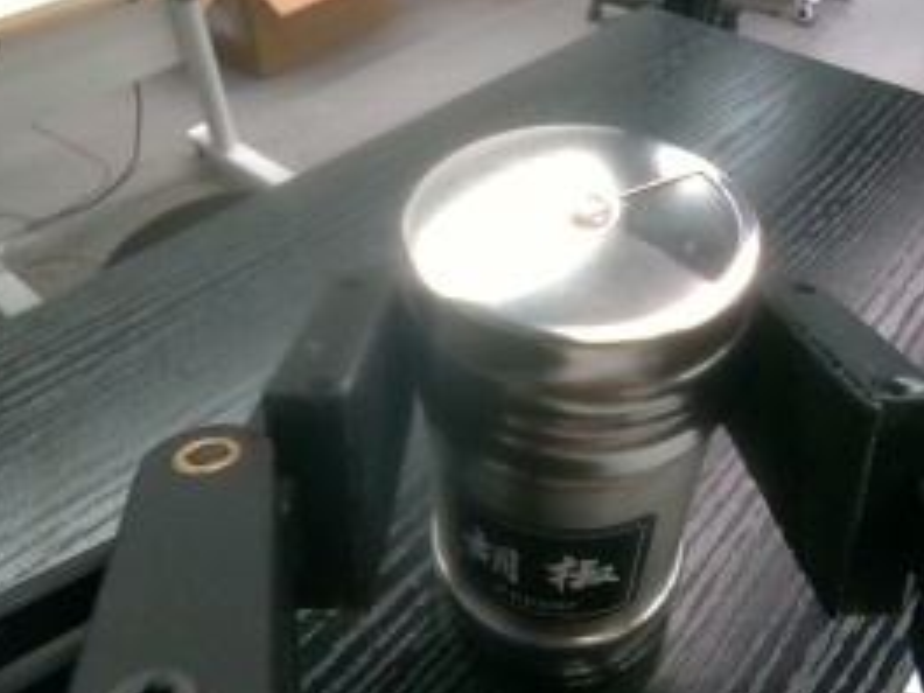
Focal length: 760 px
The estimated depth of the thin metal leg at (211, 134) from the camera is 1734mm.
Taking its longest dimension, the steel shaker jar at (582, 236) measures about 67mm.
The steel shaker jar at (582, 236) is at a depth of 75mm.
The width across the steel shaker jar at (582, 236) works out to 31mm.
